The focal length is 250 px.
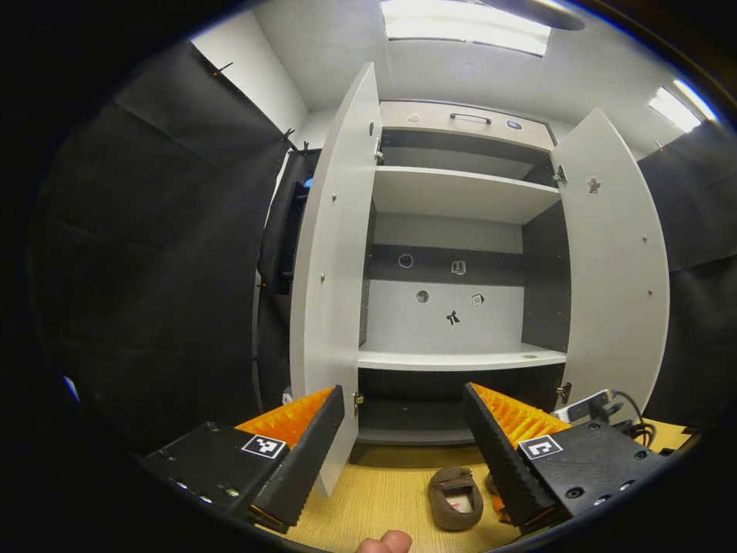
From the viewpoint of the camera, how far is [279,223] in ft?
3.402

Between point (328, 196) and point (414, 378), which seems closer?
point (328, 196)

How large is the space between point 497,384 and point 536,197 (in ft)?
2.065

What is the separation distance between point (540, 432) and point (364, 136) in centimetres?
47.1

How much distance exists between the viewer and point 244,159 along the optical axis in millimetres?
819

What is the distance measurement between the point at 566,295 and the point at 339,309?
0.482 metres

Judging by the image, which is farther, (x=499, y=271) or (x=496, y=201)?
(x=499, y=271)

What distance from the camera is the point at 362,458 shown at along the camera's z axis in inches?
17.00

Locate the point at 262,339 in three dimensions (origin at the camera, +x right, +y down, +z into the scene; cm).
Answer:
(-48.2, 30.8, 99.4)

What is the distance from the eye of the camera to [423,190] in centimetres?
59.5

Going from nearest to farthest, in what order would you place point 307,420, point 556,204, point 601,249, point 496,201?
point 307,420, point 601,249, point 556,204, point 496,201

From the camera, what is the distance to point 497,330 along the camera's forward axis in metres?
0.678

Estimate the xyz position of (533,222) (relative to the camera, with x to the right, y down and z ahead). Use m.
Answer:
(0.499, -0.196, 0.617)

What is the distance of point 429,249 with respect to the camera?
736 mm

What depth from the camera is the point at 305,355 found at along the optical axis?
19.6 cm

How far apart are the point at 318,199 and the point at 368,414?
54.6 cm

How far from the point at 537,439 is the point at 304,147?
4.960 ft

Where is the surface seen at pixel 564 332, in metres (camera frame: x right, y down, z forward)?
(0.422, 0.140, 0.398)

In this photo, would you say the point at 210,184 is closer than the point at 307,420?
No

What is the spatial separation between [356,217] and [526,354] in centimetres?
47.7

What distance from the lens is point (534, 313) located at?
1.839 feet

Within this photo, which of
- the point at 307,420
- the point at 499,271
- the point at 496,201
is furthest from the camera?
the point at 499,271

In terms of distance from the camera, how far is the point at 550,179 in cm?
48.2
